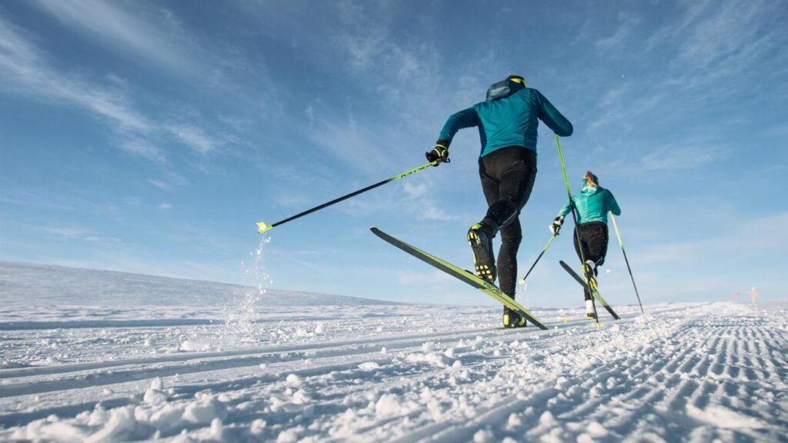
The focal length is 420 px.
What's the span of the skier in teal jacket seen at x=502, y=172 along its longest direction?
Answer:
154 centimetres
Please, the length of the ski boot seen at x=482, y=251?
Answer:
31 centimetres
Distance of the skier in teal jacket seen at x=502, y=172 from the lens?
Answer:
254 centimetres
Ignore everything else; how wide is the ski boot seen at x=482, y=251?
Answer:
9 centimetres
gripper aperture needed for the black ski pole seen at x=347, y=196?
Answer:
2 centimetres
